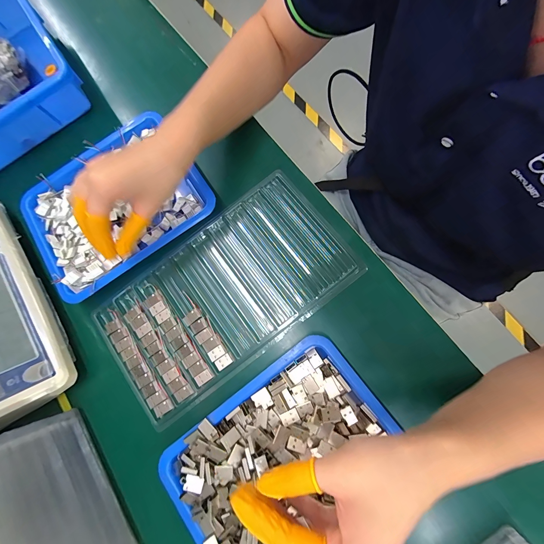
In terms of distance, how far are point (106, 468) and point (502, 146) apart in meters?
0.482

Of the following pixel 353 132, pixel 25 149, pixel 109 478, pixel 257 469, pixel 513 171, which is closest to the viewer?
pixel 513 171

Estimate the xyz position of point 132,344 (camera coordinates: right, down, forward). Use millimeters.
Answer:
(-163, 85, 317)

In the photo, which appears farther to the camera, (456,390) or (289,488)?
(456,390)

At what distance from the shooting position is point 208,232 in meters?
0.331

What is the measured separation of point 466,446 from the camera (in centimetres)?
17.8

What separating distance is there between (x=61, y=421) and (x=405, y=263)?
50.9cm

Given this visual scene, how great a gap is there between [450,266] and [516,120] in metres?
0.233

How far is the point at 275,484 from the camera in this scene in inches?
7.28

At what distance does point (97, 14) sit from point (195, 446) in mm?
650

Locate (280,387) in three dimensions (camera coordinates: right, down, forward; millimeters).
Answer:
(9, 118, 277)

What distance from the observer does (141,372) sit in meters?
0.309

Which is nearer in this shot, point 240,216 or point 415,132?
point 415,132

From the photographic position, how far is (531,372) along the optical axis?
24.1 centimetres

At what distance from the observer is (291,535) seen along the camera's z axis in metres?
0.164

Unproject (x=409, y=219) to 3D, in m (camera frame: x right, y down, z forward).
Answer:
(0.196, -0.075, 0.386)

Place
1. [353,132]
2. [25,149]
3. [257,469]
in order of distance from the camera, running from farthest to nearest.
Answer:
[353,132], [25,149], [257,469]

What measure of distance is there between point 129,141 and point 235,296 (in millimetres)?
253

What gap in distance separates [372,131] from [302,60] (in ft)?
0.422

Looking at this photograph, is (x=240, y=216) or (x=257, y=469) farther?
(x=240, y=216)

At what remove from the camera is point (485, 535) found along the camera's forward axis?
0.827 feet

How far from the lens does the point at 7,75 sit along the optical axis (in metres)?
0.380

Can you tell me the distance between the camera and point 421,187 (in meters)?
0.312
